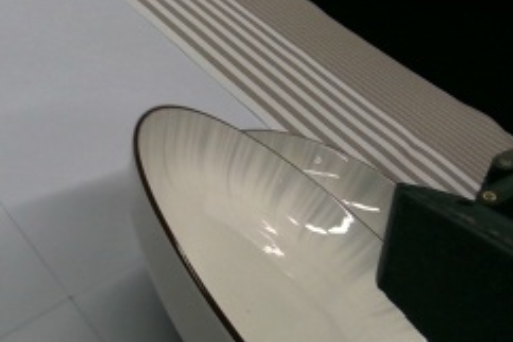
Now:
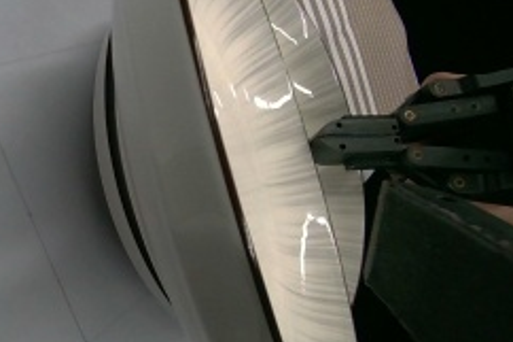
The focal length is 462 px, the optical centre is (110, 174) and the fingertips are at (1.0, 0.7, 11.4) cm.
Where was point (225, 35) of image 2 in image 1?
[270, 195]
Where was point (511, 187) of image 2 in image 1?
out of view
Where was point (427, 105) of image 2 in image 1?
[504, 180]
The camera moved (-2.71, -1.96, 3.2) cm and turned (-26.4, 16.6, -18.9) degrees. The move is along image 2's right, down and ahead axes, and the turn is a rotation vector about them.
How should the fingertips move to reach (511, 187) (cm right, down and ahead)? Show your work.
Match in image 1: out of view, so can't triangulate
Depth by eye ~ 21.0 cm
Right of the camera ~ 18.5 cm
Down from the camera ~ 0.6 cm
Offset = (right, down, depth) - fingertips = (18.5, 0.6, 21.0) - (1.0, 0.7, 11.4) = (17.5, -0.1, 9.6) cm
If I closed now, would that point be between the fingertips? no
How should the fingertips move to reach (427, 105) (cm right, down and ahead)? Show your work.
Match in image 1: (504, 180)
Lens distortion: small
Corrected for the turn = (504, 180) rotated by (26.4, -16.6, 18.9) degrees = (339, 71)
Parallax in x = 339 - 427 = -88 px
Pixels from centre = 339 - 110 = 229 px
Depth = (focal length * move right - pixels from centre * move ahead) / parallax = (462 * (-2.71) - 229 * 3.2) / (-88) = (-1252.02 - 732.8) / (-88) = -1984.82 / (-88) = 22.6 cm
Right of the camera ~ 15.7 cm
Down from the camera ~ -3.4 cm
Offset = (right, down, depth) - fingertips = (15.7, -3.4, 22.6) - (1.0, 0.7, 11.4) = (14.7, -4.1, 11.2) cm
If I closed now, would that point be between the fingertips? no
